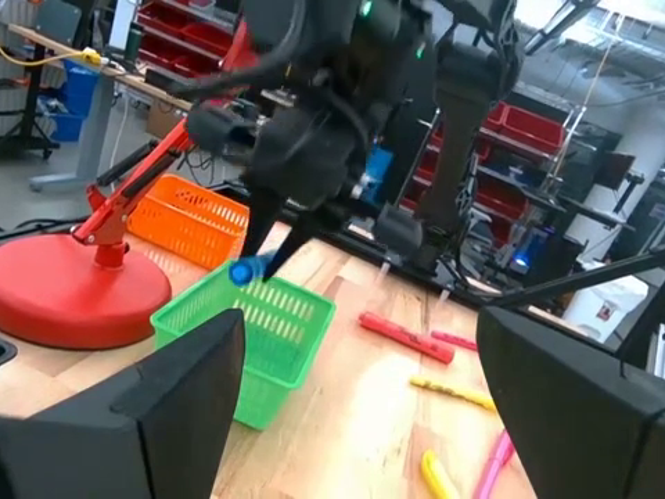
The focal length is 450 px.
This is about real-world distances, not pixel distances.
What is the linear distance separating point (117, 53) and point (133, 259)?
2.67 m

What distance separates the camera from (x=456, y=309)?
0.73m

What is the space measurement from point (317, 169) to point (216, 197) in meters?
0.38

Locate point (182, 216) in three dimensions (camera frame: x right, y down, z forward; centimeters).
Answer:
(-17.4, -3.8, 51.5)

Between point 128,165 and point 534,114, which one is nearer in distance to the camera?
point 128,165

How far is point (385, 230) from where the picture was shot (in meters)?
0.30

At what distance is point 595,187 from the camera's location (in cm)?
399.7

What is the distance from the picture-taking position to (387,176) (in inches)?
199.98

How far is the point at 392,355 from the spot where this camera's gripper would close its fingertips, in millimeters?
418

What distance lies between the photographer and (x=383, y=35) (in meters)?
0.25

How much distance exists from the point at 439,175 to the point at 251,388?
447 mm

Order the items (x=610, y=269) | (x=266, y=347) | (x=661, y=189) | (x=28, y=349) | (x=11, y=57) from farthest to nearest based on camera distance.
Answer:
(x=661, y=189)
(x=11, y=57)
(x=610, y=269)
(x=266, y=347)
(x=28, y=349)

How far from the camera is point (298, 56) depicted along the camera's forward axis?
231 mm

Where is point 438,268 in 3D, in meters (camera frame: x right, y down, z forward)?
(0.186, 0.033, 0.793)

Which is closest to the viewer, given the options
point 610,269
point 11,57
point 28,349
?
point 28,349

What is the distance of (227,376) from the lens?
0.295 feet

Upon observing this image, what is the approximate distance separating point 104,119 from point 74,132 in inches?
31.95

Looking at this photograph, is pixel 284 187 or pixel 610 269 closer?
pixel 284 187

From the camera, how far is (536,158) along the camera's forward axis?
4.66 metres

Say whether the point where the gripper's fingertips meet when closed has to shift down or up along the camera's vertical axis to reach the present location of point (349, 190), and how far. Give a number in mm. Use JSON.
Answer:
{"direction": "up", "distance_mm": 59}

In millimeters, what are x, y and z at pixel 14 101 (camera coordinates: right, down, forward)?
(-1936, -898, 2678)

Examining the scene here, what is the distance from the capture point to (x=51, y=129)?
9.988 ft

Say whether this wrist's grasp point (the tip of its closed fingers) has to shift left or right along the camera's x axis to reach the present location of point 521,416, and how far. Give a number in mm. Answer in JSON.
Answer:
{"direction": "right", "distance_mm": 29}

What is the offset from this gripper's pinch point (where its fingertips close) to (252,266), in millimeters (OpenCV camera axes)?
(-64, -8, 201)

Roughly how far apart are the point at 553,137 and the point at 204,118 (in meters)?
5.08

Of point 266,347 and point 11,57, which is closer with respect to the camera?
point 266,347

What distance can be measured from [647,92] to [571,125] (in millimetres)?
702
